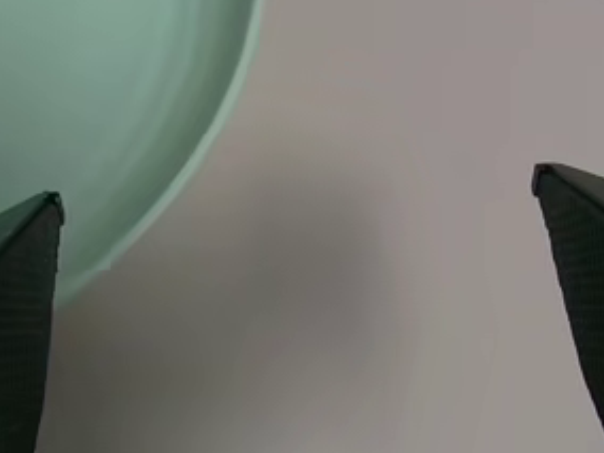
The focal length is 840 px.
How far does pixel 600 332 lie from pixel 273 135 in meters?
0.106

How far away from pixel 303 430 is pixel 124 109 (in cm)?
8.5

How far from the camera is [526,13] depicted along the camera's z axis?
209mm

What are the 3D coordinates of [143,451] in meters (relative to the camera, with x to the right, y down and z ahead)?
(-0.035, 0.049, 0.185)

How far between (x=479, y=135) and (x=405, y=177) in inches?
0.82

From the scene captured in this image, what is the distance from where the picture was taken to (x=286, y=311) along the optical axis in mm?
192

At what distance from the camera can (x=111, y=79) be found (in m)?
0.200

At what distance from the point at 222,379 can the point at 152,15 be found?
0.295ft

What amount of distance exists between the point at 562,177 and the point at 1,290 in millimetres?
77

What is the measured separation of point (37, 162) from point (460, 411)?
0.113 m

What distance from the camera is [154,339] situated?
190 mm

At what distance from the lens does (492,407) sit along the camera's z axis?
190 millimetres

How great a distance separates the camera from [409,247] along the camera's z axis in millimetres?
196

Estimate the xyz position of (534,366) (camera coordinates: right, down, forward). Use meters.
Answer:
(0.051, 0.031, 0.193)

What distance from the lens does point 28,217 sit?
0.372ft

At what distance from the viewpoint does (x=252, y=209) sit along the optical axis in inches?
7.72

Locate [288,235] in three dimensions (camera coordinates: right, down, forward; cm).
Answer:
(-0.3, 0.2, 19.5)

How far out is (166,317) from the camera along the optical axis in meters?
0.191
